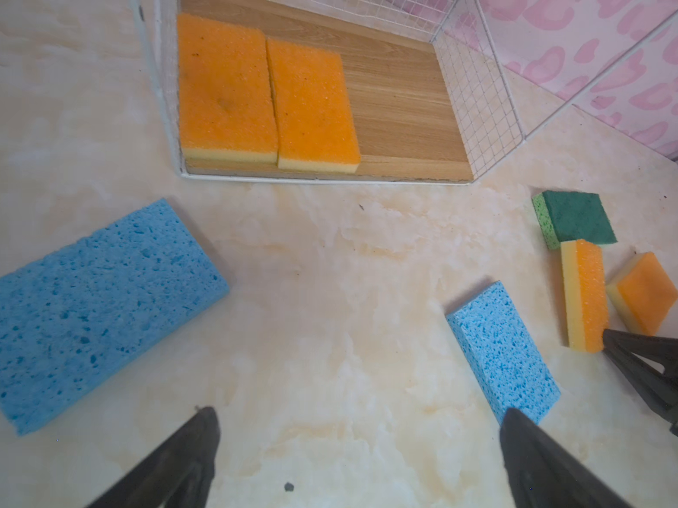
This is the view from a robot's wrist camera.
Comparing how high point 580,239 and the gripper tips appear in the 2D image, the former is higher.
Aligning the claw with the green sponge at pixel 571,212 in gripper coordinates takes 281 millimeters right and 31 millimeters down.
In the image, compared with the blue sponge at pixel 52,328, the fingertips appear lower.
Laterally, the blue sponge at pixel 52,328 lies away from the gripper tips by 170 millimeters left.
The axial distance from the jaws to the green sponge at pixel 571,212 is 296 millimeters.
